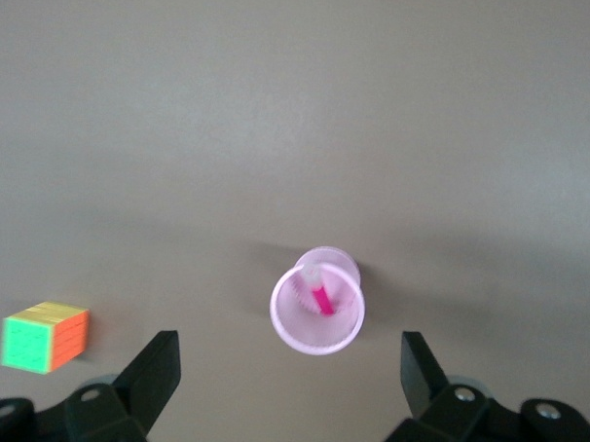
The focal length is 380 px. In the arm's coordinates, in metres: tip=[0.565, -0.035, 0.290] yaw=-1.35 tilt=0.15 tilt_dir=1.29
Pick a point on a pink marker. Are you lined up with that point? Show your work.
Pink marker: at (310, 272)
Where the gripper would land: (334, 265)
Gap right in the picture ≈ -0.016 m
Gap up in the picture ≈ 0.005 m
Picture right, in the arm's axes = (cos(yaw), sin(yaw)) = (cos(-1.35), sin(-1.35)) = (0.219, -0.976)
Picture up, in the arm's axes = (-sin(yaw), cos(yaw)) = (0.976, 0.219)
Move = gap right × picture right + gap up × picture up = -0.016 × (0.219, -0.976) + 0.005 × (0.976, 0.219) = (0.001, 0.017) m
Goal = tip + move = (0.565, -0.035) + (0.001, 0.017) = (0.566, -0.018) m
Distance to move = √(0.001² + 0.017²) = 0.017 m
Lined up (within 0.02 m)? 0.017 < 0.02, so yes
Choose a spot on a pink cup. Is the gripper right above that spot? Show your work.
Pink cup: at (313, 332)
Where the gripper would land: (334, 265)
Gap right in the picture ≈ -0.022 m
Gap up in the picture ≈ -0.067 m
Picture right, in the arm's axes = (cos(yaw), sin(yaw)) = (cos(-1.35), sin(-1.35)) = (0.219, -0.976)
Picture up, in the arm's axes = (-sin(yaw), cos(yaw)) = (0.976, 0.219)
Move = gap right × picture right + gap up × picture up = -0.022 × (0.219, -0.976) + (-0.067) × (0.976, 0.219) = (-0.070, 0.007) m
Goal = tip + move = (0.565, -0.035) + (-0.070, 0.007) = (0.495, -0.028) m
Distance to move = √((-0.070)² + 0.007²) = 0.070 m
Lined up (within 0.02 m)? 0.070 ≥ 0.02, so no
